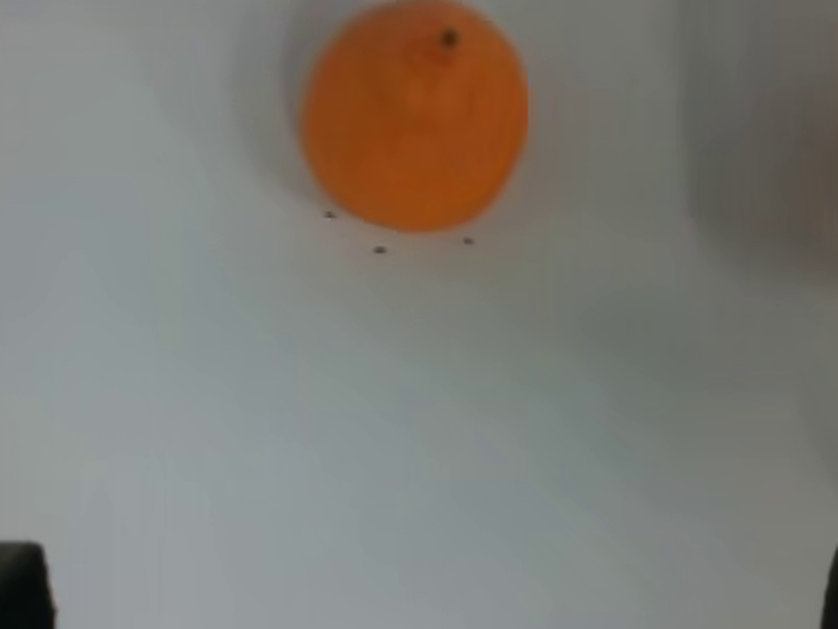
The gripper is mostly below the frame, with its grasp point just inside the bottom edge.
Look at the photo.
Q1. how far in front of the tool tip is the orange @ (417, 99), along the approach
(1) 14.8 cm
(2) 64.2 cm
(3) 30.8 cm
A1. (3)

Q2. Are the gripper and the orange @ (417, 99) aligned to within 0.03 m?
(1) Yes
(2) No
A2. (1)

